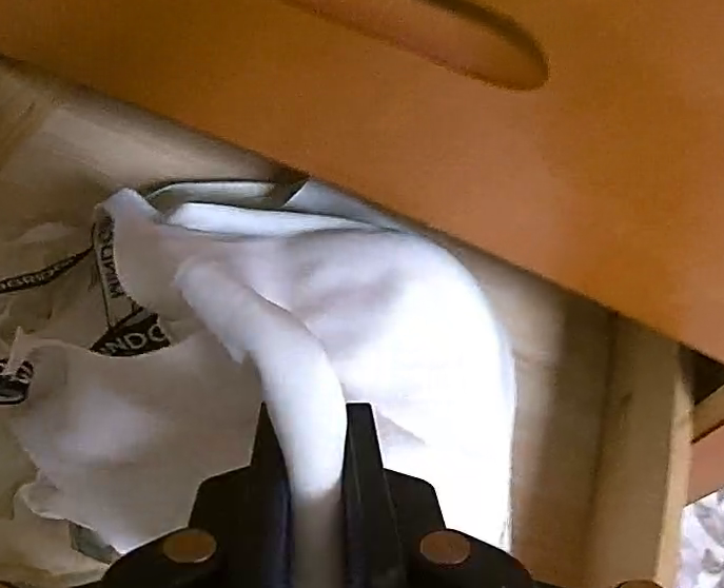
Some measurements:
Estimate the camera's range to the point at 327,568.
About 9.3cm.

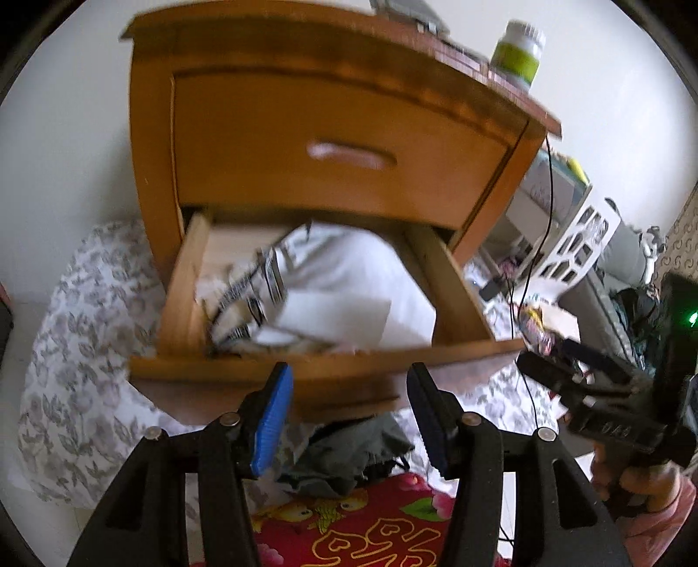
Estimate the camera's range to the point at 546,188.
About 58.0cm.

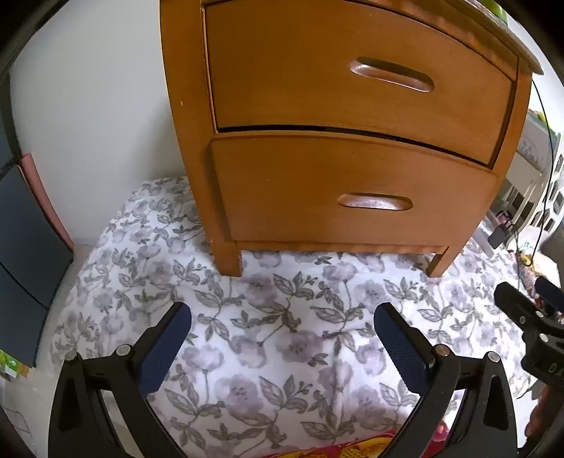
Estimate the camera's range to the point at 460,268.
About 38.9cm.

